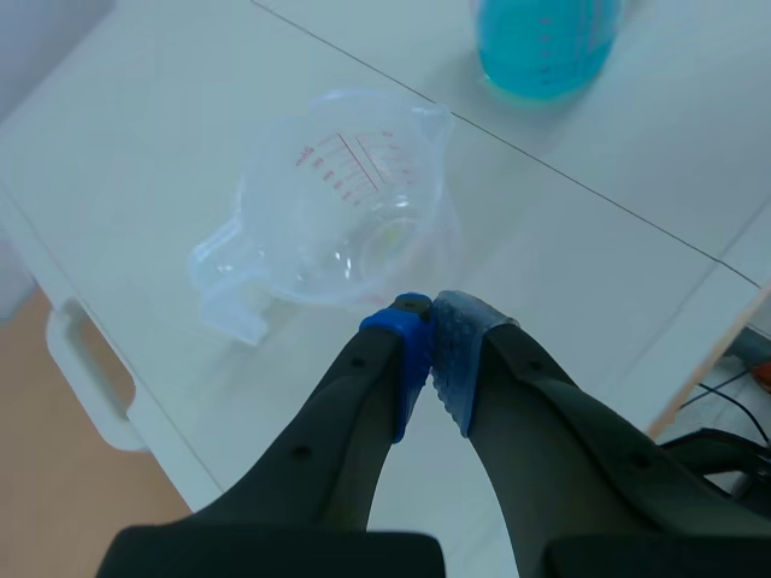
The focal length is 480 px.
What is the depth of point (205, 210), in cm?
32.9
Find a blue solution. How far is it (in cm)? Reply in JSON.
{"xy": [545, 48], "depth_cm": 23.9}
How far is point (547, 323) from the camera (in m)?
0.238
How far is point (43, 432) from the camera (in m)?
0.520
